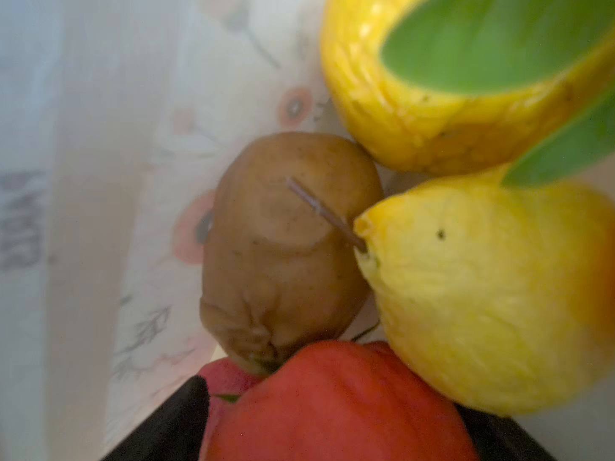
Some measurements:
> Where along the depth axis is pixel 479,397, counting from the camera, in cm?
That's 6.1 centimeters.
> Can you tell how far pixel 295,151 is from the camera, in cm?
Somewhere near 7.6 centimeters.
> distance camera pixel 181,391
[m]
It's roughly 0.090 meters from the lens.
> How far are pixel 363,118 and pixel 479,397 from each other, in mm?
My estimate is 66 millimeters.
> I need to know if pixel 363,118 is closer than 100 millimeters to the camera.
yes
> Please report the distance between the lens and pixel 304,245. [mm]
About 76 millimeters.
